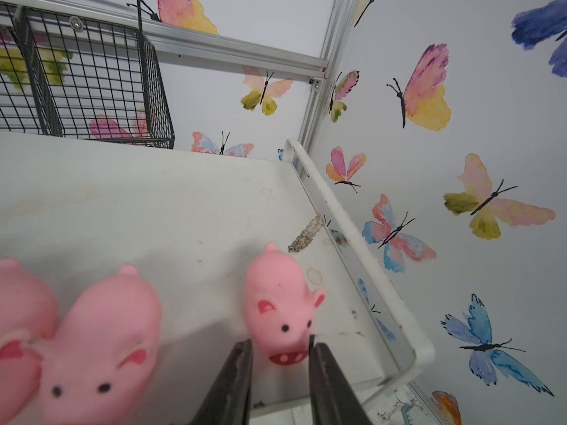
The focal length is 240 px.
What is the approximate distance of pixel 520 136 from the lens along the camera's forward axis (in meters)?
0.312

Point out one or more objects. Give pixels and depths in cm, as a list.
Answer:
- end pig (279, 298): 9.4 cm

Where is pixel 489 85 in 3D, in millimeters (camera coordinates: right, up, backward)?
(275, 160, -328)

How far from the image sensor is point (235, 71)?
434mm

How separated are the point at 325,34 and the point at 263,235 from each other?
19.02 inches

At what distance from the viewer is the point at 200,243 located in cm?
13.7

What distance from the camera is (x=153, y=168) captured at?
0.584 ft

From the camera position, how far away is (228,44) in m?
0.383

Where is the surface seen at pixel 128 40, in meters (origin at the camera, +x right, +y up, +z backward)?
(-0.202, 0.210, -0.309)

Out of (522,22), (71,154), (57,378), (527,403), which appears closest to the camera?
(57,378)

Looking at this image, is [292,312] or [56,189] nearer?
[292,312]

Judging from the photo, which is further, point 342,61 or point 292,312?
point 342,61

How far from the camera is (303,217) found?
0.176 meters

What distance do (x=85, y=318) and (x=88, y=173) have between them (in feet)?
0.407

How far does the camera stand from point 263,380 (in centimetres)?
9.5

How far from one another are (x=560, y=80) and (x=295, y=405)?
1.378 feet

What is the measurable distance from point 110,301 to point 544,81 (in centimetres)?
45.5

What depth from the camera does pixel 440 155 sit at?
1.263 feet
